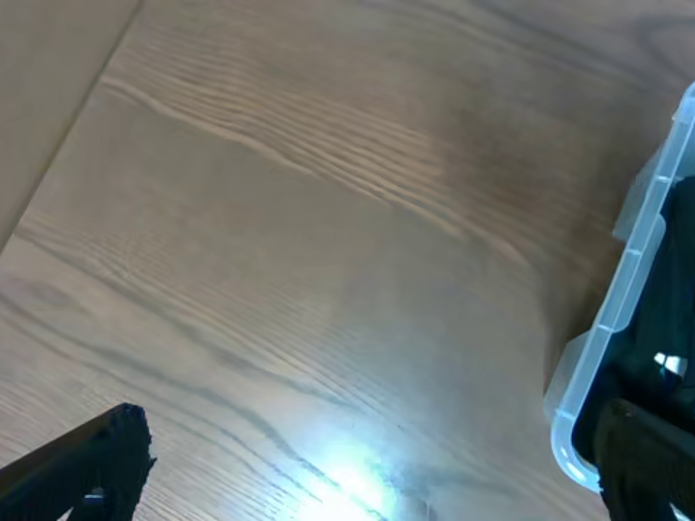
From the viewpoint of this photo, pixel 135,497 is 9.7 cm away.
In this image, the depth of pixel 520,481 is roughly 39.0 cm.
The direct distance between pixel 25,333 and pixel 135,497 works out to 50.3 cm.
The distance from the camera to pixel 0,346 is 50.5 cm.
